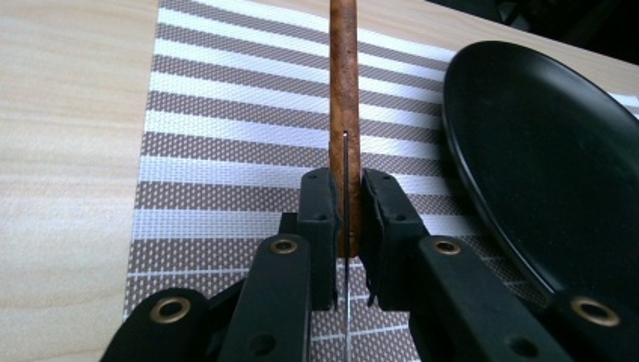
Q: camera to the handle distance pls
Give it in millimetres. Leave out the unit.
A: 102
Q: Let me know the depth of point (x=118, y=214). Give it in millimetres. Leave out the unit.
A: 113
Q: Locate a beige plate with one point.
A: Not in view
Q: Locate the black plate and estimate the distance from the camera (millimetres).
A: (x=543, y=165), 207 mm
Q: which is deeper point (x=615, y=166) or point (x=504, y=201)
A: point (x=615, y=166)
